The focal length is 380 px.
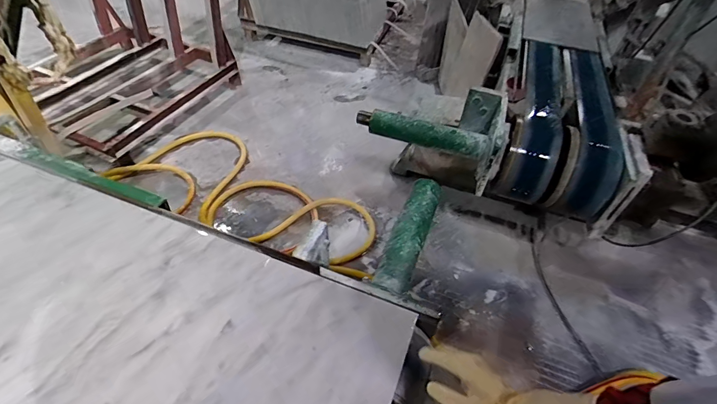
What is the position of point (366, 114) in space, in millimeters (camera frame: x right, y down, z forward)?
(27, -308, 1327)

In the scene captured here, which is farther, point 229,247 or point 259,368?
point 229,247

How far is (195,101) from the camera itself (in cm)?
223.6

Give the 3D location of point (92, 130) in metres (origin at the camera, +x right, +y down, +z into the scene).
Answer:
(-1.413, -0.378, 1.999)

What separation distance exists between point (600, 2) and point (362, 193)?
170.7 centimetres

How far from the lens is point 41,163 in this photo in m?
0.86

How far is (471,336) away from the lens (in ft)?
4.72

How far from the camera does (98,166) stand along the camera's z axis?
1846mm

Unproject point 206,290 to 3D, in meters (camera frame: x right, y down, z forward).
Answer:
(-0.274, 0.160, 0.680)

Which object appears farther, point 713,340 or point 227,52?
point 227,52

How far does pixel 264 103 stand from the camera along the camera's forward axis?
7.315ft

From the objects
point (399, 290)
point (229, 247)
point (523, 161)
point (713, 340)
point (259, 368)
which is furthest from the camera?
point (713, 340)

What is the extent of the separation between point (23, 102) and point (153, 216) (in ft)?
2.43

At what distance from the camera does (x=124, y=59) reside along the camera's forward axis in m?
2.36

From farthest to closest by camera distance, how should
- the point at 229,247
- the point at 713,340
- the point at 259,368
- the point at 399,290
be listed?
the point at 713,340, the point at 399,290, the point at 229,247, the point at 259,368

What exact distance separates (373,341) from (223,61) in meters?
2.16

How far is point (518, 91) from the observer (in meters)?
1.39

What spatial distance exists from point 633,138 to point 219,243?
1.32 m

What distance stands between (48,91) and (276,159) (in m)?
1.32

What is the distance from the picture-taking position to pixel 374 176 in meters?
2.06

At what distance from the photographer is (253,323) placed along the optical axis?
2.113 ft

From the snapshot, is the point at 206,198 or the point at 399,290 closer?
the point at 399,290

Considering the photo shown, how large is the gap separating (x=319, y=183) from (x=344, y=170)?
0.16 meters
